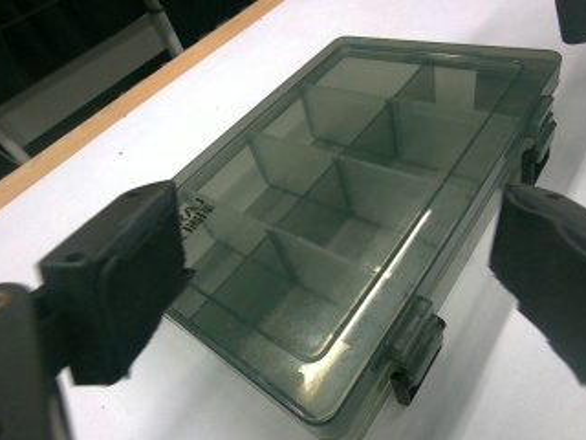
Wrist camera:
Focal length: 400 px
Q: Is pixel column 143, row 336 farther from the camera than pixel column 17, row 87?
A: no
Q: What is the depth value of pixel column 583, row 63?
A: about 9.7in
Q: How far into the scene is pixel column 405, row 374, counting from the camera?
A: about 4.9in
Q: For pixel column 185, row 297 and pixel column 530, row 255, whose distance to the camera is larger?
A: pixel column 185, row 297
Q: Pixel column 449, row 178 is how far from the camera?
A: about 5.9in
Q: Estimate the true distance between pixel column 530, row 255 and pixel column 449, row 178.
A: about 2.9in
